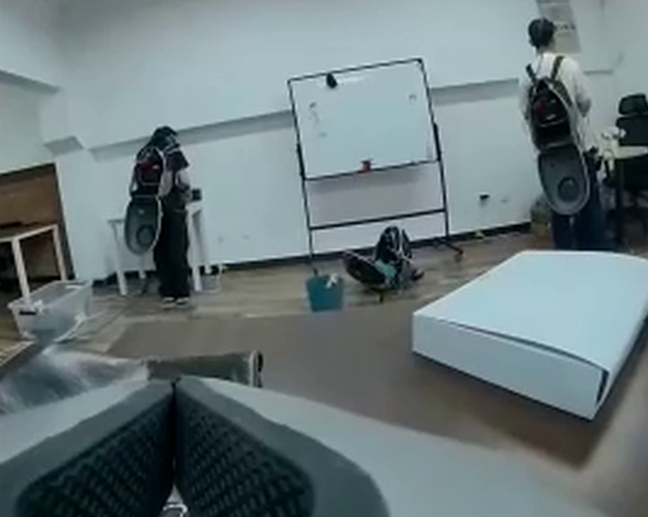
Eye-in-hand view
**How far away from the viewer does pixel (37, 230) sit in metres? Answer in JSON.**
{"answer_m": 2.82}

**How far away from the viewer does pixel (47, 191) sit in metres? Answer in JSON.**
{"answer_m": 3.04}

**Distance from pixel (47, 191) to pixel (79, 18) in metres? Answer in JSON.**
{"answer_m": 1.93}

**Pixel (254, 328) further away than pixel (123, 315)? Answer in JSON.**
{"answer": false}

**How far from the camera would you say pixel (79, 18) is in metres? Answer in JSON.**
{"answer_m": 2.64}

**Work out how far pixel (123, 315) is from pixel (37, 230). I need it in metres. Answer in JSON.**
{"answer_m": 1.41}

